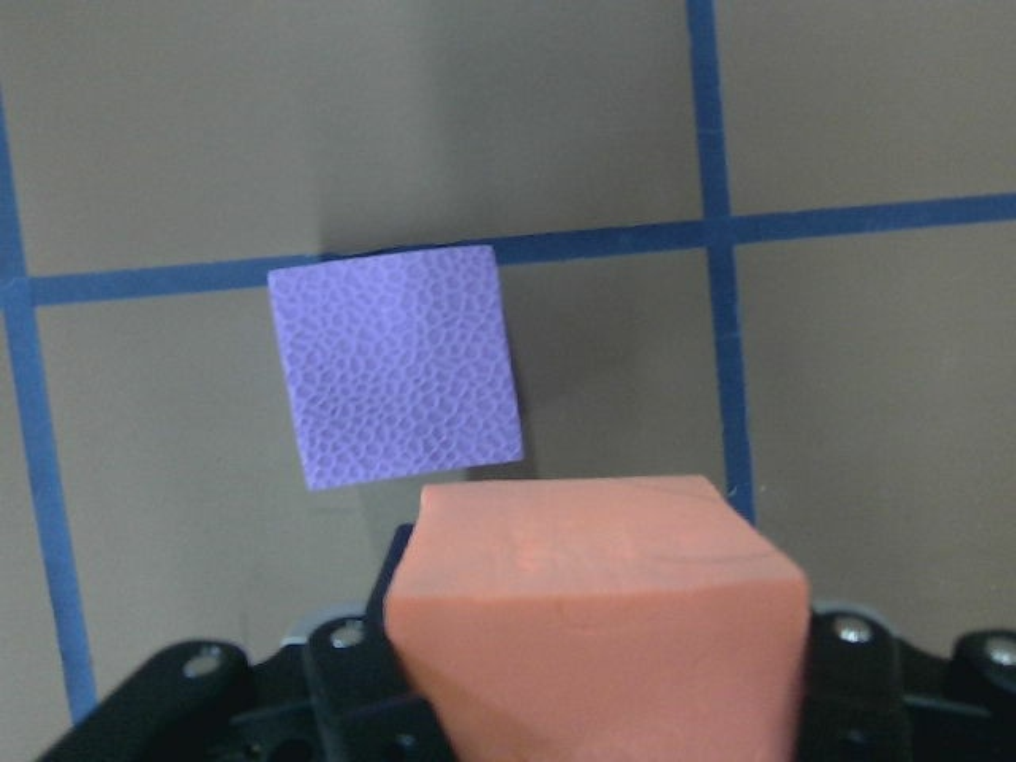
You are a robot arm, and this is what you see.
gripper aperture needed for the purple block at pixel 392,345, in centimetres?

6.2

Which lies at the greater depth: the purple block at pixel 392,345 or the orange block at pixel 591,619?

purple block

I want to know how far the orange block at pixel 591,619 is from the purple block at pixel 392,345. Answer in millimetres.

113

